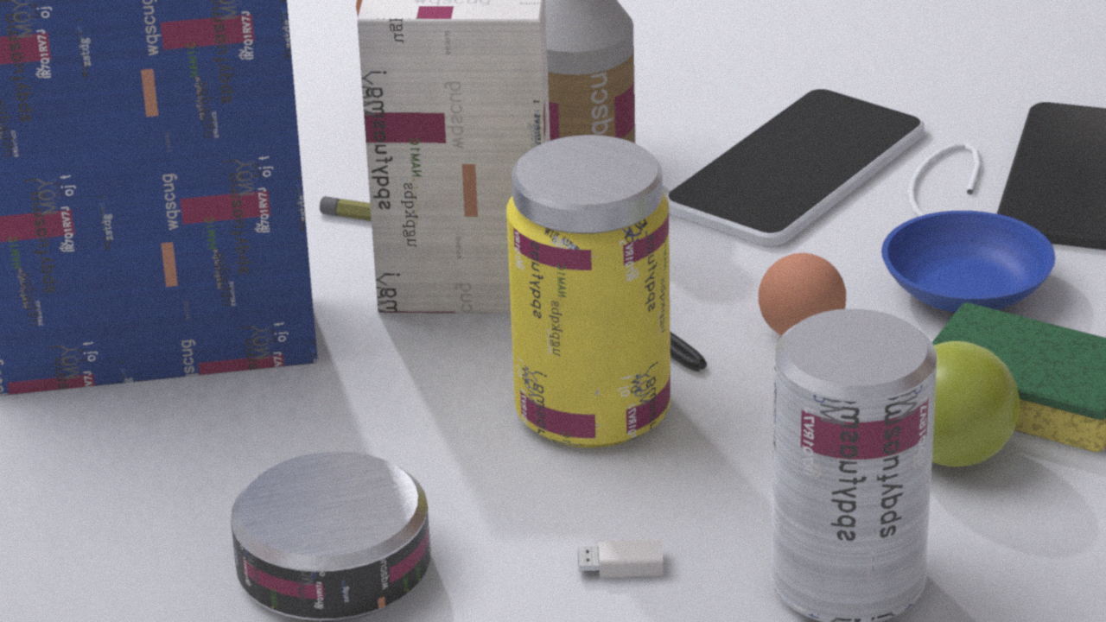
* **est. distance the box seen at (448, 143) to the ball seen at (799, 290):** 0.18 metres.
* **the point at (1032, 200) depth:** 1.50 metres.
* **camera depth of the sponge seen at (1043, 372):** 1.34 metres.
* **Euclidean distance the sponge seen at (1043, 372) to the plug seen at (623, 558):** 0.23 metres.
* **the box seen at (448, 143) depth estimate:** 1.39 metres.
